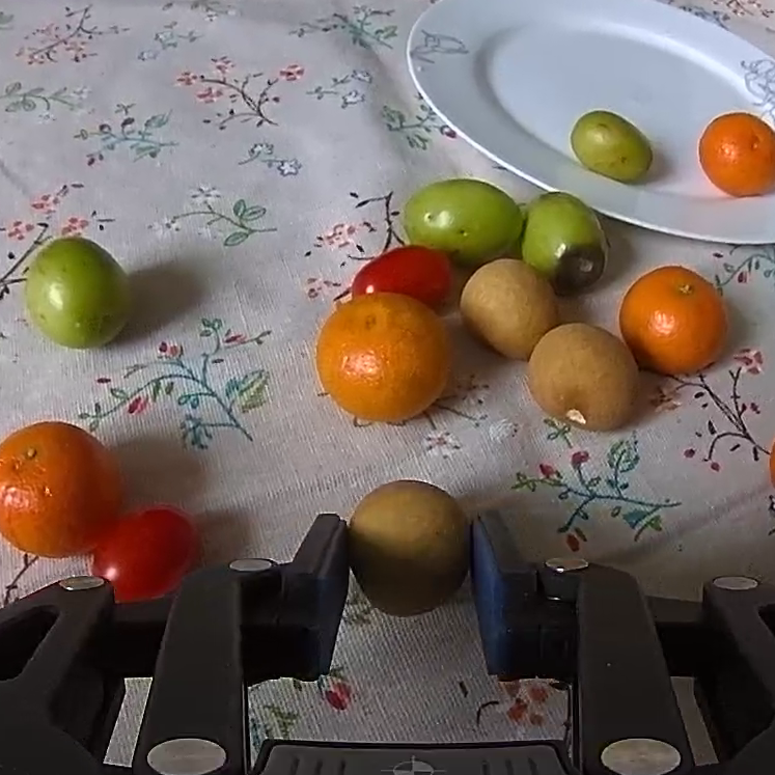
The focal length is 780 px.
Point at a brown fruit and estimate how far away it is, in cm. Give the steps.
Location: (409, 548)
Edges: (408, 480), (408, 616)
Size in the image = 616 - 480 = 136 px
Physical size ≈ 2.7 cm
Distance from the camera = focal length * physical size / size in the image = 780 * 2.7 / 136 = 15.5 cm
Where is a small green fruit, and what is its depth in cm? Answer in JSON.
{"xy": [611, 145], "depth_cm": 26.5}
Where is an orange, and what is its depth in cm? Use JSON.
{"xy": [52, 487], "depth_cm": 15.3}
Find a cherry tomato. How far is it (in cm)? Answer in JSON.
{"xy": [143, 550], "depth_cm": 15.5}
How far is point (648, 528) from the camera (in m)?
0.187
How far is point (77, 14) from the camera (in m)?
0.342
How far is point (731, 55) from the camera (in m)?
0.357
